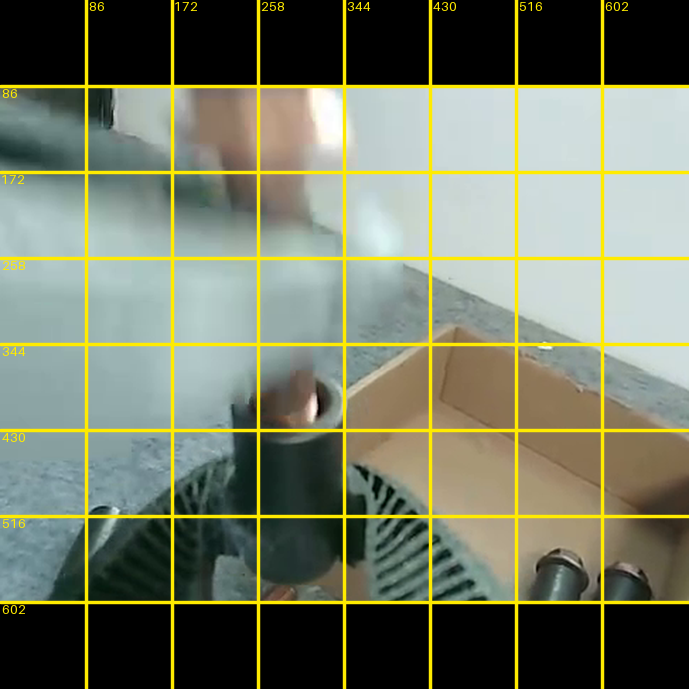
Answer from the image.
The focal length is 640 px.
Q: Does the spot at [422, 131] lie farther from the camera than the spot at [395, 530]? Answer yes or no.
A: yes
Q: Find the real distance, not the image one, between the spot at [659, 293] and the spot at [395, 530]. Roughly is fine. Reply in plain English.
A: Straight line: 39cm.
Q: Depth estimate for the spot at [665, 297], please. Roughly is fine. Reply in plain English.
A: Depth: 43cm.
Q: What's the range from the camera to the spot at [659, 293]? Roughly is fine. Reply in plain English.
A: It's 43cm away.
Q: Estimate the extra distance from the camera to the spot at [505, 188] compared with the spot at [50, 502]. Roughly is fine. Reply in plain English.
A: About 20cm.
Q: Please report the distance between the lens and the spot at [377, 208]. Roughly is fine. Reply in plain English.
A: 55cm, roughly.
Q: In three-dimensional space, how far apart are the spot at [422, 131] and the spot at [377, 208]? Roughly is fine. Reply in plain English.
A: Around 8cm.
